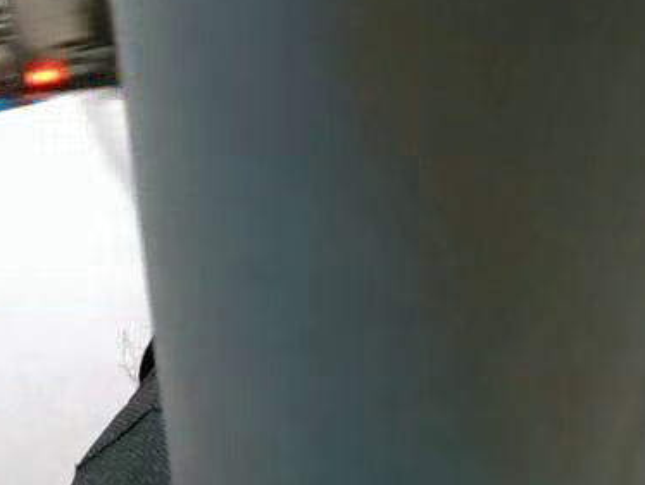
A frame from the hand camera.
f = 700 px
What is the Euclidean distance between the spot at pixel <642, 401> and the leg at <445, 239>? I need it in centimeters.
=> Looks like 2.0 cm.
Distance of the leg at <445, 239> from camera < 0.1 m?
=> Yes.
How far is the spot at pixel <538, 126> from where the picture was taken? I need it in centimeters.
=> 4.1 cm, roughly.
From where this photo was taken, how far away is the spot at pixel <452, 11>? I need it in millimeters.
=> Somewhere near 39 mm.
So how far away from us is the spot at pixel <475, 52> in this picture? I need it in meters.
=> Around 0.040 m.
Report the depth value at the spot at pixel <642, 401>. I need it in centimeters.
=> It's about 5.0 cm away.
